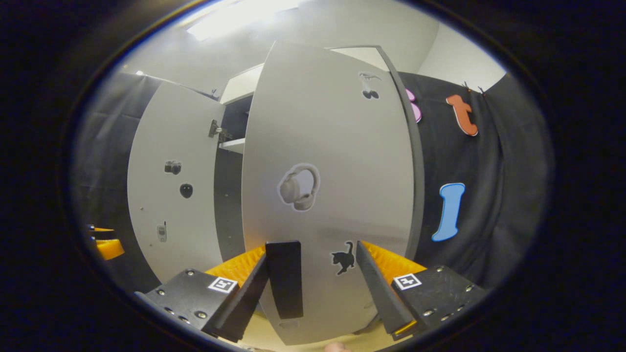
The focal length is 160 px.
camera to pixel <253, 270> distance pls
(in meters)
0.093 m
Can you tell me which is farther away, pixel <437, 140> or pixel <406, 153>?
pixel <437, 140>
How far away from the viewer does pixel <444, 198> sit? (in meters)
0.529 m
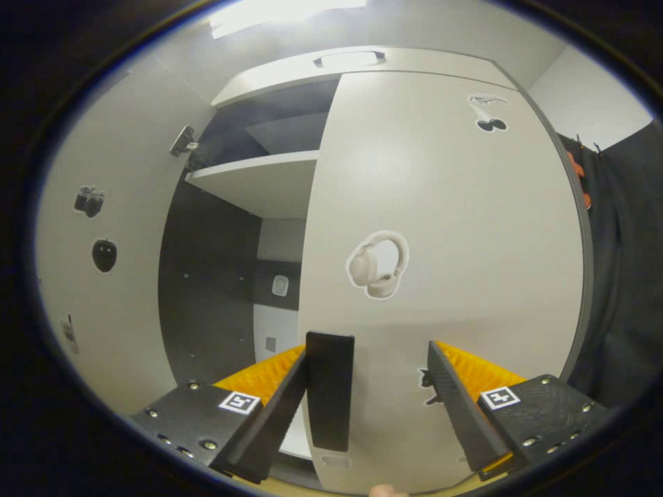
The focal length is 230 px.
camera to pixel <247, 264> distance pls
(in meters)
0.500 m
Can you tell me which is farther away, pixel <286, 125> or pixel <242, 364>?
pixel <242, 364>
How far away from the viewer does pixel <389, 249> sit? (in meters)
0.156 m
